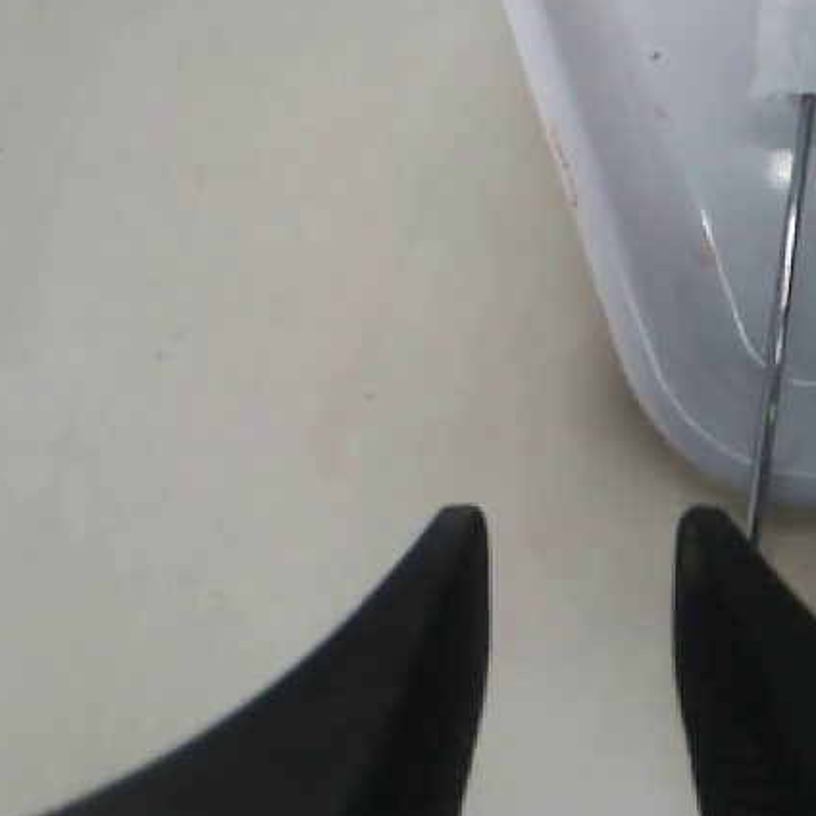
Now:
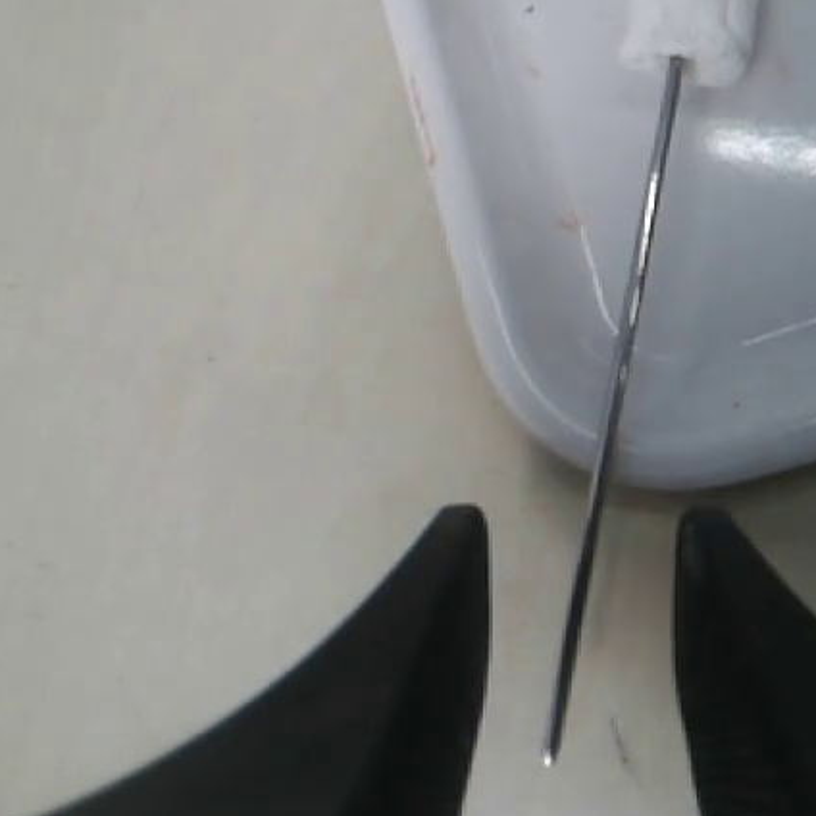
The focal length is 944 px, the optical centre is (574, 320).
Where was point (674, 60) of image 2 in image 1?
[806, 99]
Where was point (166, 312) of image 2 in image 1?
[326, 354]
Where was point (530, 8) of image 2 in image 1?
[657, 55]
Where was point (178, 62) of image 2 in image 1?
[323, 119]
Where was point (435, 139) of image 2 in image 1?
[579, 183]
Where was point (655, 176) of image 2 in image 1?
[793, 211]
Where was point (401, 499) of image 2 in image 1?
[560, 524]
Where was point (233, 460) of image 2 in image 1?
[399, 491]
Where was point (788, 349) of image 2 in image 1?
out of view
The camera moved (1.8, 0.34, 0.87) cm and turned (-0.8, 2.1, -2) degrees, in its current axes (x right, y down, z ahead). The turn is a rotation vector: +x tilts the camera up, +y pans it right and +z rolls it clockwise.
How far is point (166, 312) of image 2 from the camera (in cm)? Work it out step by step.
Same point in image 1: (326, 354)
Lens distortion: small
With the camera's turn undone = (326, 354) rotated by (0.8, -2.1, 2) degrees = (288, 332)
Disparity in x = 288 - 166 = 122 px
Pixels from centre = 288 - 574 = -286 px
Depth = (focal length · move right - pixels from centre · move ahead) / disparity = (944 · 1.8 - (-286) · 0.87) / 122 = (1699.2 - (-248.82)) / 122 = 1948.02 / 122 = 16.0 cm
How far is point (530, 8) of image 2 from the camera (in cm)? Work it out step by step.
Same point in image 1: (657, 55)
Lens distortion: small
With the camera's turn undone = (657, 55) rotated by (0.8, -2.1, 2) degrees = (632, 44)
Disparity in x = 632 - 530 = 102 px
Pixels from centre = 632 - 574 = 58 px
Depth = (focal length · move right - pixels from centre · move ahead) / disparity = (944 · 1.8 - 58 · 0.87) / 102 = (1699.2 - 50.46) / 102 = 1648.74 / 102 = 16.2 cm
